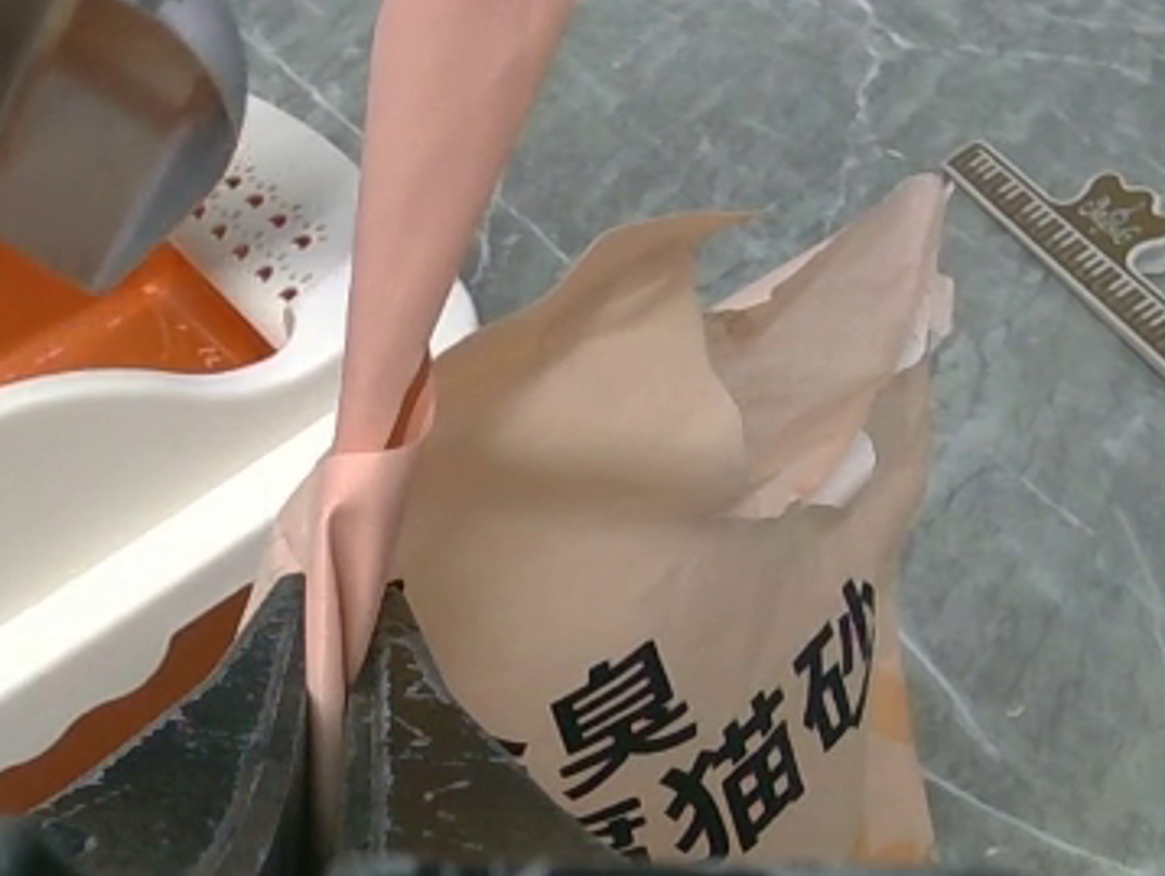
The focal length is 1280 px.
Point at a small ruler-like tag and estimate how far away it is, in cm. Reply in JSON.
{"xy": [1091, 239], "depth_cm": 49.8}
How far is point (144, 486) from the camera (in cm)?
33.9
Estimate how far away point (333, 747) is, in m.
0.098
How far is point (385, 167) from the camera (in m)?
0.112
